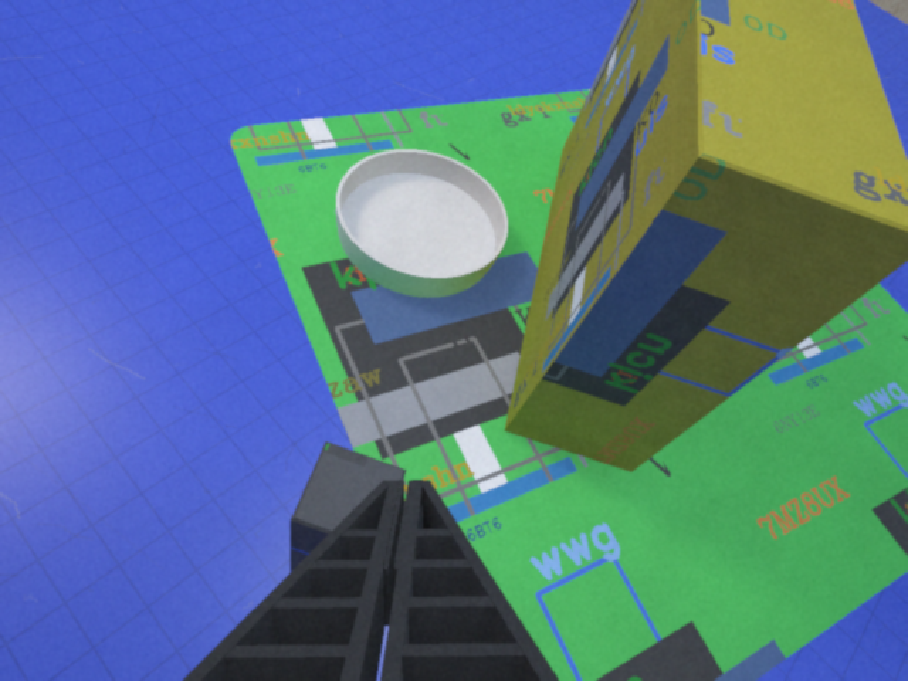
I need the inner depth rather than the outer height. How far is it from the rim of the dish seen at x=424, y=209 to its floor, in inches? 0.5
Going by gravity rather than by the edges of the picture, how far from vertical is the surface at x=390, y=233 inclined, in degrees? 90
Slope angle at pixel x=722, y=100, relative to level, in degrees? 0
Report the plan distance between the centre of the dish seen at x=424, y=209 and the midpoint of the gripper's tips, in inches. 7.0
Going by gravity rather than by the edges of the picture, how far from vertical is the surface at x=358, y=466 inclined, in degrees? 90
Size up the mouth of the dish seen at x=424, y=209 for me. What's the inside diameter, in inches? 3.3
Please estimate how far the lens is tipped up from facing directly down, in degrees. 35
